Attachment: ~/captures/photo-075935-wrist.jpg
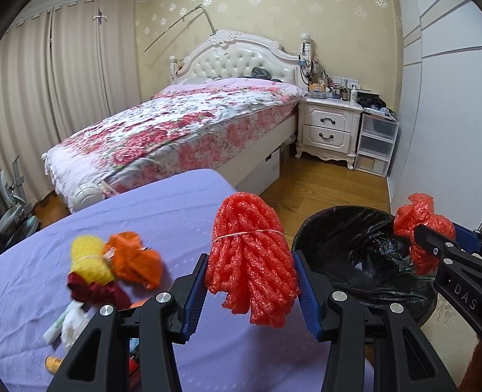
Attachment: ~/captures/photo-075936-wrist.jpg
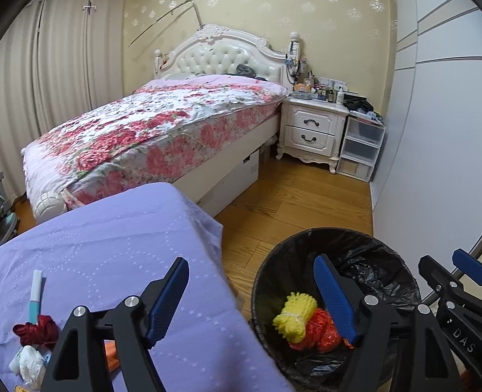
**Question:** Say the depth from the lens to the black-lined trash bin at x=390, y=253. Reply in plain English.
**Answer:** 10.5 inches, roughly.

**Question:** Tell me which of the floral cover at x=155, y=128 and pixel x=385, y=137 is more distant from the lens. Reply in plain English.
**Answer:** I'd go with pixel x=385, y=137.

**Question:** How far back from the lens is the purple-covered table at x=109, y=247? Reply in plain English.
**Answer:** About 7.9 inches.

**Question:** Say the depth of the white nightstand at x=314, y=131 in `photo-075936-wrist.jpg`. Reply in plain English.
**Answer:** It's 57.8 inches away.

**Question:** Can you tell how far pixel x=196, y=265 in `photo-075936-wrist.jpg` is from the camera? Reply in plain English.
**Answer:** 7.4 inches.

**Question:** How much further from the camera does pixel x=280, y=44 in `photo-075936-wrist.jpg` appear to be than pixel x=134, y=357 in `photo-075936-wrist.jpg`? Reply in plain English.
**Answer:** It's 58.2 inches deeper.

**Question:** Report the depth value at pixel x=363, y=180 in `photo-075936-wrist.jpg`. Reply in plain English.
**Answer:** Estimated at 59.4 inches.

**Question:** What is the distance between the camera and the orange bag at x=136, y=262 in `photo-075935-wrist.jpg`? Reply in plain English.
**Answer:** Looks like 6.5 inches.

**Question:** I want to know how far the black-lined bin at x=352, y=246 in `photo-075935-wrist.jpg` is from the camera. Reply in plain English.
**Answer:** It's about 14.7 inches away.

